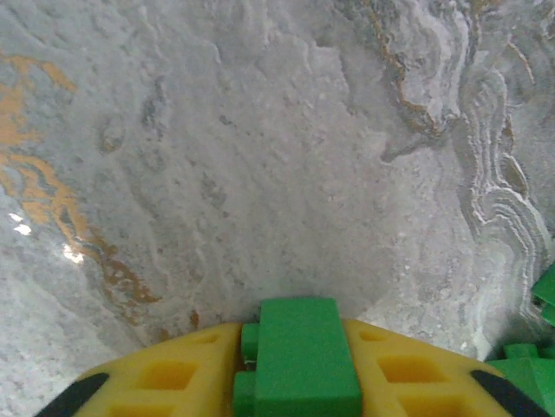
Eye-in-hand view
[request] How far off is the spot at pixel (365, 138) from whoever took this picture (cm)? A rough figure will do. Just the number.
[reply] 8
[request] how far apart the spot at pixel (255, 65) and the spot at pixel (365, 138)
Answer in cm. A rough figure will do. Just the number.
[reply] 3
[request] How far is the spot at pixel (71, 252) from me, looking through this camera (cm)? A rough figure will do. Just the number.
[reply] 7
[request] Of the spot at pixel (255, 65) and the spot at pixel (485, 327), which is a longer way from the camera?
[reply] spot at pixel (485, 327)
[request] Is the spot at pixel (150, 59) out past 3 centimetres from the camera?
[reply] yes
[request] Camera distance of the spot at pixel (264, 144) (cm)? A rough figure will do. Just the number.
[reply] 8
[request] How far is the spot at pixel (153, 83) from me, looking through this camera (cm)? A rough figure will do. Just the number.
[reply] 7
